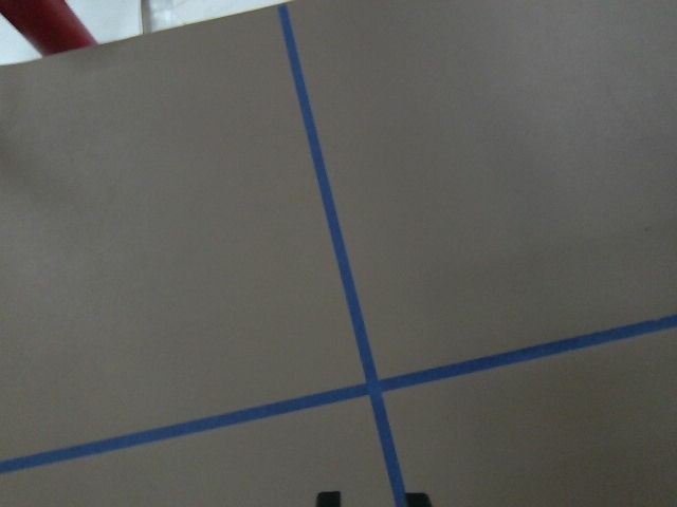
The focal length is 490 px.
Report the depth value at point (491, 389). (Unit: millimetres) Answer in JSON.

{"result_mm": 389}

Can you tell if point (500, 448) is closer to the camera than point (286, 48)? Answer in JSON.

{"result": true}

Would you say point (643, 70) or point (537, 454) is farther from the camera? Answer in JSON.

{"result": "point (643, 70)"}

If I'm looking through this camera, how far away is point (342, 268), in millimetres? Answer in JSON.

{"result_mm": 423}

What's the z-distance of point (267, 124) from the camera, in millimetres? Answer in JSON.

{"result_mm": 466}

